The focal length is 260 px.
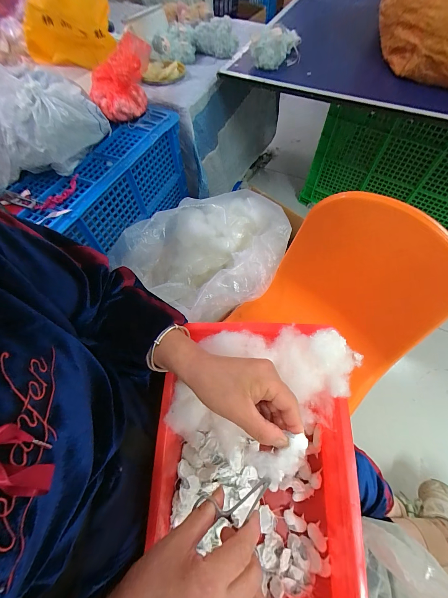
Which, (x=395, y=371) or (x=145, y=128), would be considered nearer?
(x=145, y=128)

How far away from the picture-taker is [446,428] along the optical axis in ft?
2.405

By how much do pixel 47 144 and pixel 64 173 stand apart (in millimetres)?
63

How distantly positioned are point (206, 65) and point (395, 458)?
4.287 ft

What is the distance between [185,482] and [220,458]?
2.28 inches

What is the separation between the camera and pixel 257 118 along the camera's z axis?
3.615 ft

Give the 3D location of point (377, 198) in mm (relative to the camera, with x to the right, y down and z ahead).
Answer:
(240, -158, 405)

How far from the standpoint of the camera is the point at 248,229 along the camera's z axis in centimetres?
72.5

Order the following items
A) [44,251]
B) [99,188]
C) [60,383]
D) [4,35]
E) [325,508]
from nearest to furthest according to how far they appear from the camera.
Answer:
[60,383] → [44,251] → [325,508] → [99,188] → [4,35]

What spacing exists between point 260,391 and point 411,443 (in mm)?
804

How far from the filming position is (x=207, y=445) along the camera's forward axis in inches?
15.72

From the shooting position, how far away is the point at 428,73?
0.664m

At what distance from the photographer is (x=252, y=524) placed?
24.4 cm

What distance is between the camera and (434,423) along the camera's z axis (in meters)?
0.756

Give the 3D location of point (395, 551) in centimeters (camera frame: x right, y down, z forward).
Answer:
(22.9, 33.8, 34.5)

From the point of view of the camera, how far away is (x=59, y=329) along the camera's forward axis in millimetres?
262

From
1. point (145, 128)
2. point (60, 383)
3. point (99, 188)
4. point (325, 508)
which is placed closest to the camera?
point (60, 383)

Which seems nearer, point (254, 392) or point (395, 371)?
point (254, 392)

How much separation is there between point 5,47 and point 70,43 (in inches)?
8.78

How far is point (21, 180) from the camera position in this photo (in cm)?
53.6

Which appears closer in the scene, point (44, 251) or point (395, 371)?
point (44, 251)

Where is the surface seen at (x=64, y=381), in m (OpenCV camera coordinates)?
(-0.155, 0.080, 0.249)

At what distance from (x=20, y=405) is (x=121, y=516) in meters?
0.218
